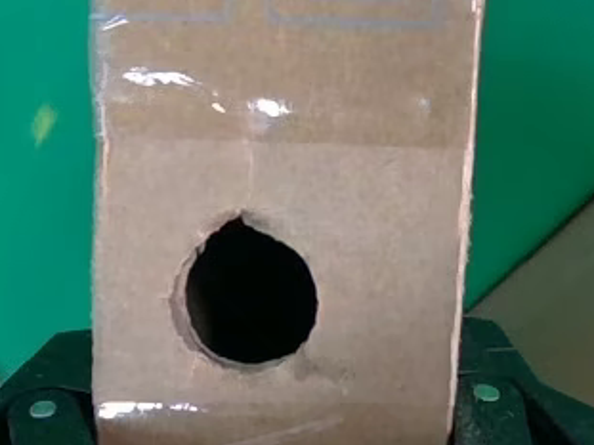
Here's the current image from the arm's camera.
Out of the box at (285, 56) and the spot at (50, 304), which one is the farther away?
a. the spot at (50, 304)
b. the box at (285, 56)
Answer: a
